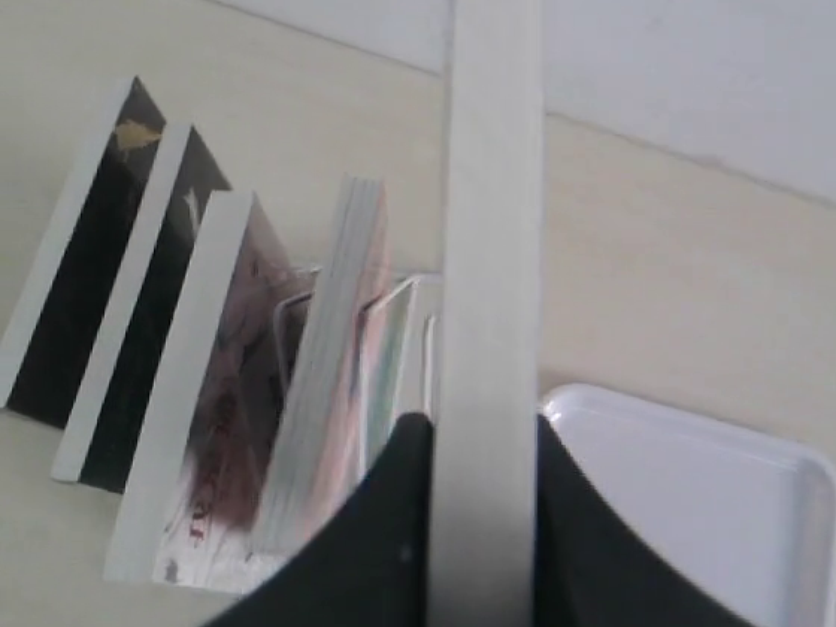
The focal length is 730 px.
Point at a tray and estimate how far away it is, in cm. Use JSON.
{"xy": [806, 468], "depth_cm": 44.7}
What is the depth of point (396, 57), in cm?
58.0
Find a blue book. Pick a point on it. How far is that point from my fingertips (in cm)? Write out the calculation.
Where the fingertips would meet: pixel (472, 466), depth ≈ 12.0 cm
Blue book: pixel (496, 169), depth ≈ 9.1 cm
Ahead = object depth - fingertip depth = 9.1 - 12.0 = -2.9 cm
Right of the fingertips ≈ 0.3 cm
Down from the fingertips ≈ -4.4 cm
Distance = sqrt(ahead^2 + right^2 + down^2) = sqrt((-2.9)^2 + 0.3^2 + (-4.4)^2) = 5.3 cm
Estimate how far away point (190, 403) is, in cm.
25.9
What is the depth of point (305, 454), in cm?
25.0
